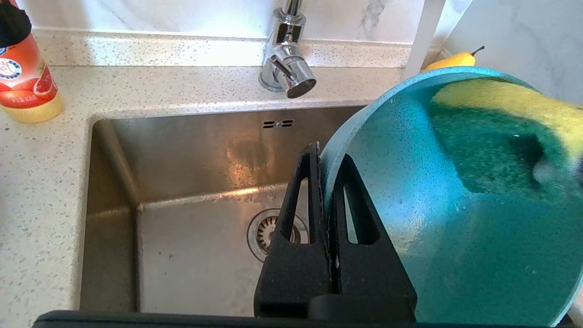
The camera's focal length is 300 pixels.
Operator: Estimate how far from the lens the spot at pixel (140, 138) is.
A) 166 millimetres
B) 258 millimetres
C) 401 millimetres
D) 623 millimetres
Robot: C) 401 millimetres
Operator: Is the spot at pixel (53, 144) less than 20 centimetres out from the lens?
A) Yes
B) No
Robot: B) No
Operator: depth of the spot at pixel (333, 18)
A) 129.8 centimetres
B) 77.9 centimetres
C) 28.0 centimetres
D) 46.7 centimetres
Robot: D) 46.7 centimetres
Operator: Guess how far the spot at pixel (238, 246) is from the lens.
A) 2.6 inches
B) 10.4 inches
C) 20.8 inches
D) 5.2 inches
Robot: C) 20.8 inches
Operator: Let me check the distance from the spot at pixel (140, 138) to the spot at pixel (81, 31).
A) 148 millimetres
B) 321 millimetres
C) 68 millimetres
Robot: A) 148 millimetres
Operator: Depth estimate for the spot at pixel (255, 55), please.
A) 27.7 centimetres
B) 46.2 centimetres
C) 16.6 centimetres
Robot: B) 46.2 centimetres
